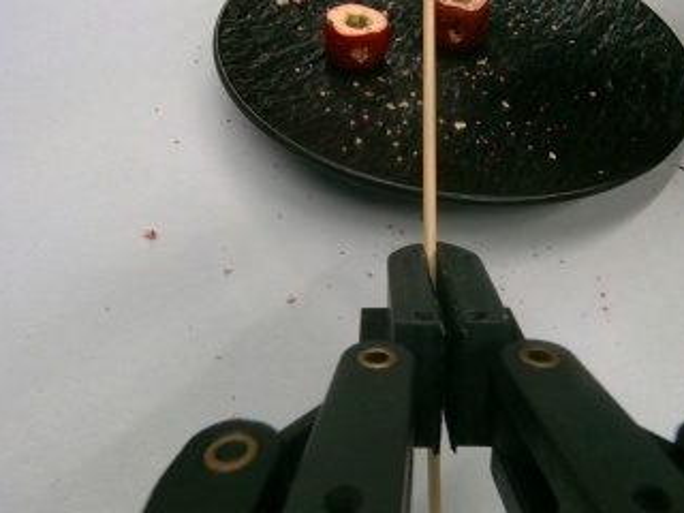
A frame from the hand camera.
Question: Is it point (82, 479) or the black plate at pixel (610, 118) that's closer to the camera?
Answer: point (82, 479)

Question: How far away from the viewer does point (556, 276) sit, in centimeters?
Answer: 15.4

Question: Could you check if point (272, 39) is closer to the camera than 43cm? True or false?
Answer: True.

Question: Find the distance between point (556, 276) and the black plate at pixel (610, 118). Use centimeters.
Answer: 7.8

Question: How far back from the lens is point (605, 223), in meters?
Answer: 0.167

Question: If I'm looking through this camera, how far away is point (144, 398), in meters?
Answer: 0.134

